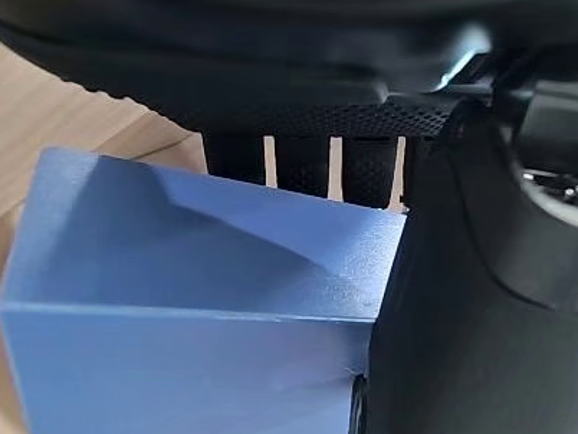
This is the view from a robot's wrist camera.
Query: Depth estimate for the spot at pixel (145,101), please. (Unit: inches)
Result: 2.9
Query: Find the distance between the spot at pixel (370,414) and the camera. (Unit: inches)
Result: 3.1
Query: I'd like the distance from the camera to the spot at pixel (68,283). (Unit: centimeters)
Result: 8.5
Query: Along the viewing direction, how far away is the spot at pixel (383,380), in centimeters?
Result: 7.4
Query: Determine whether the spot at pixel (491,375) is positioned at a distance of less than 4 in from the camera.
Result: yes
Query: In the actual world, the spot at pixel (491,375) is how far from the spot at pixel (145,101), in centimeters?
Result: 6.6
